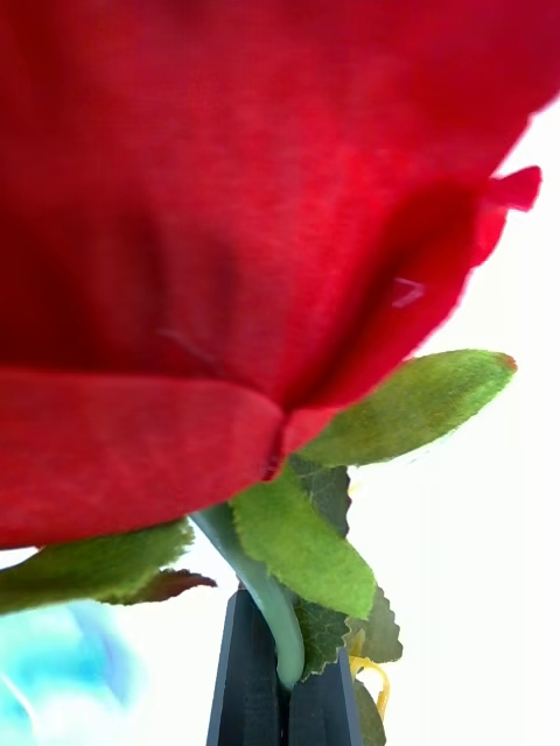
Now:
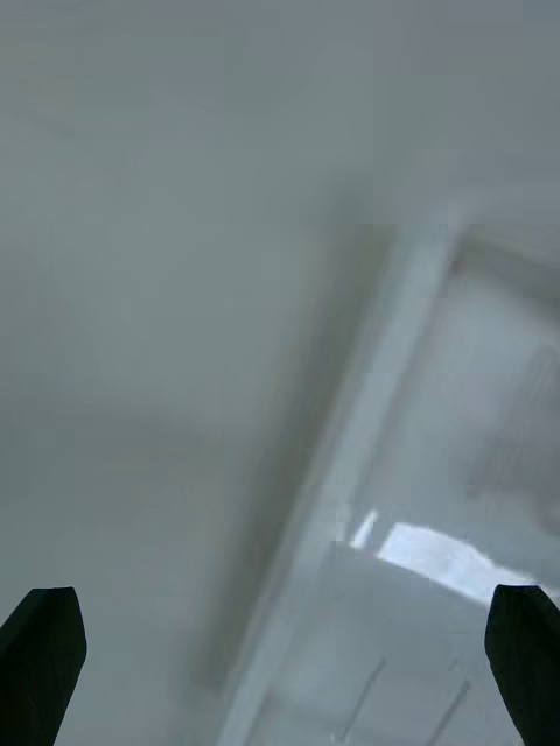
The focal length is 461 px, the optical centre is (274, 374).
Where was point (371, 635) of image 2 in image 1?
out of view
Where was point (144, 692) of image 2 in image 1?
out of view
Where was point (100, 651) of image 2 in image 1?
out of view
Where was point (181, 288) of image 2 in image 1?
out of view
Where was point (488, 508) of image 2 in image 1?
out of view
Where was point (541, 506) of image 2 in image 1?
out of view
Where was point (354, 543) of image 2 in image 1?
out of view
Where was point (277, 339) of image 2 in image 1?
out of view
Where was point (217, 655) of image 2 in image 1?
out of view
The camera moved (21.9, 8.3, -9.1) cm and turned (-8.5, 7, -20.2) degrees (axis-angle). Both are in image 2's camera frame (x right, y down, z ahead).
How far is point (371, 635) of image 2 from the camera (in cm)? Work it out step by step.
Same point in image 1: out of view, so can't triangulate
Depth by eye: about 24.2 cm
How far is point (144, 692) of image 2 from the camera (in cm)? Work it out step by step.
Same point in image 1: out of view, so can't triangulate
Depth by eye: about 28.1 cm
